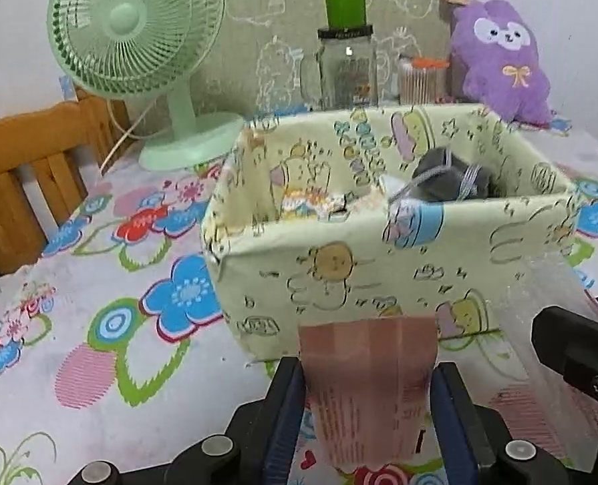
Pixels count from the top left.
**Question:** Check: the point at (13,211) nearer than 41 cm to camera? (yes/no)
**Answer:** No.

**Question:** Find the distance between the pink packet at (369,390) and the camera. Use centimetres. Number only.
**Answer:** 11.3

**Question:** Do you think the point at (80,255) or the yellow fabric box at (360,264) is closer to the camera?
**Answer:** yellow fabric box at (360,264)

